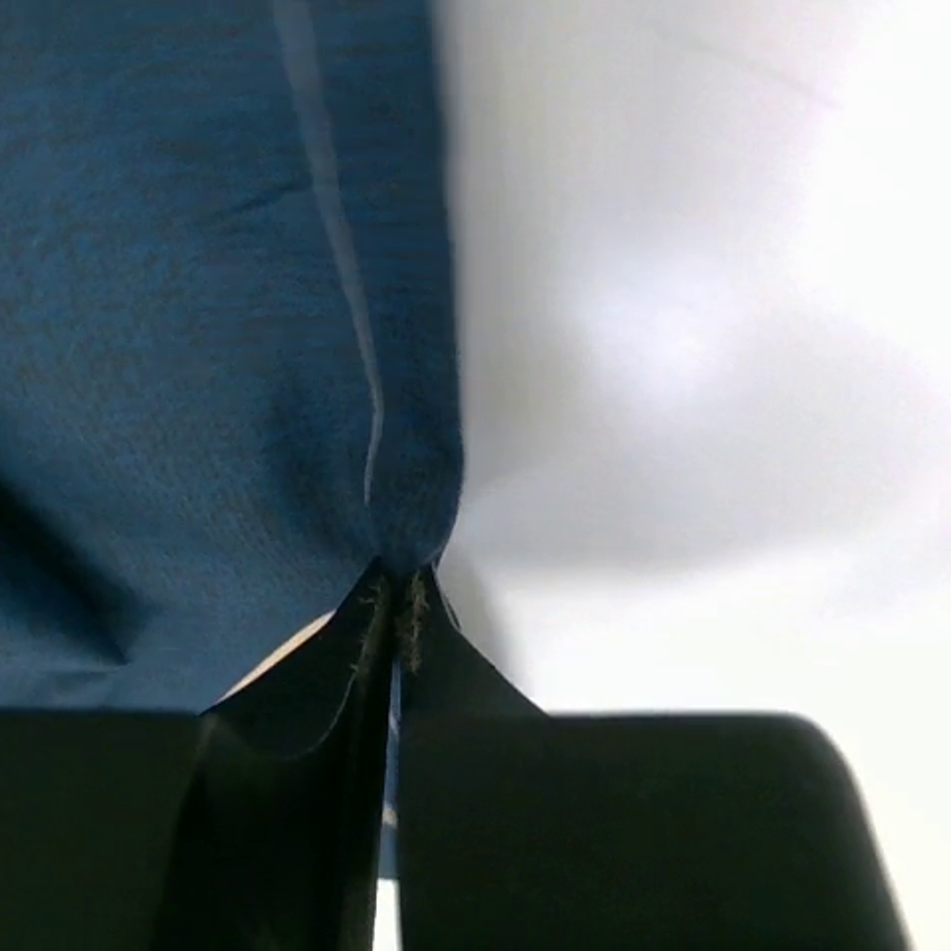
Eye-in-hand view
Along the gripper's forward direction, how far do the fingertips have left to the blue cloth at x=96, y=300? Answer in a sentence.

To be level with the blue cloth at x=96, y=300, the gripper must still advance 0.027 metres.

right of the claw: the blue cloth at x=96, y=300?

No

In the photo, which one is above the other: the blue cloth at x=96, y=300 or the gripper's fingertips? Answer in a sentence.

In the photo, the blue cloth at x=96, y=300 is above the gripper's fingertips.

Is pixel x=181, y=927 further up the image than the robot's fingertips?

No.

